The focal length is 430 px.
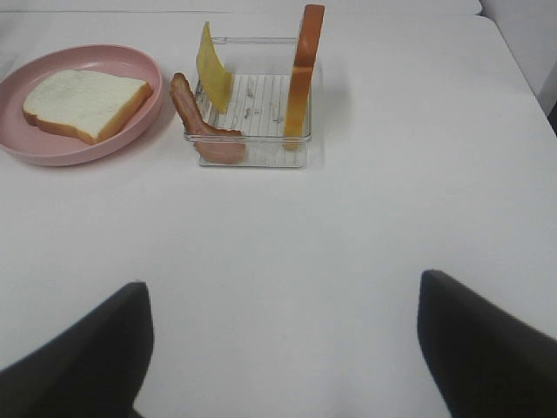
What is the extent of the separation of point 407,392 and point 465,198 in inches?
8.13

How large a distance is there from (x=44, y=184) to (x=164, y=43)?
27.4 cm

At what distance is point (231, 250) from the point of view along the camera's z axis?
1.345 ft

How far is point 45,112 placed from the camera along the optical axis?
49.5 centimetres

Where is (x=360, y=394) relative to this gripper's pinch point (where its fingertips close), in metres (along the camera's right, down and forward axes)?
(0.061, 0.119, 0.208)

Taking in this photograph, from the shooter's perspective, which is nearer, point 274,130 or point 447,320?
point 447,320

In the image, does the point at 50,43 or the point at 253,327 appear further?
the point at 50,43

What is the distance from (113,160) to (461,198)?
0.37m

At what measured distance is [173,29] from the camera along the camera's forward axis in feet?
2.14

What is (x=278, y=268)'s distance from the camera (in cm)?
39.7

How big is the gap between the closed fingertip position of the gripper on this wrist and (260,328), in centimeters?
25.5

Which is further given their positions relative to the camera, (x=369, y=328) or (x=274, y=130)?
(x=274, y=130)

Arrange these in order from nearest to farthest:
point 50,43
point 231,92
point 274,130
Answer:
point 274,130, point 231,92, point 50,43

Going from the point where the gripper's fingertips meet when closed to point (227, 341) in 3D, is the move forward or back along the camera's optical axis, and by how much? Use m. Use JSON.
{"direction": "forward", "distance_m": 0.235}

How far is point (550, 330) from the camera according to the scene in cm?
35.8

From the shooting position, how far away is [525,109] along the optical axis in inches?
20.84

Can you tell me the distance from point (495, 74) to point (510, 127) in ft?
0.33

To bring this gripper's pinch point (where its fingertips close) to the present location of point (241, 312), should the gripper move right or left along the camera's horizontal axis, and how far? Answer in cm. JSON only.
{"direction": "left", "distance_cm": 3.2}

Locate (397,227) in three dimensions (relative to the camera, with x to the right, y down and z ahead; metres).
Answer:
(0.115, 0.034, 0.423)

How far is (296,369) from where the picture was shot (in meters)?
0.34

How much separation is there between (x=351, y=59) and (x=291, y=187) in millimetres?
243

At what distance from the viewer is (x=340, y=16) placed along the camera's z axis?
66.9 centimetres

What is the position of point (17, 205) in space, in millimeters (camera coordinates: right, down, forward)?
(-266, 12, 448)

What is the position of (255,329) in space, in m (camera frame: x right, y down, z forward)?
(-0.019, 0.113, 0.361)

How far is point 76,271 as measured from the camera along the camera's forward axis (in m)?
0.40

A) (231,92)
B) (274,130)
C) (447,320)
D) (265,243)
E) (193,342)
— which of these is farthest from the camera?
(231,92)

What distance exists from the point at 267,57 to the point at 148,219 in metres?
0.27
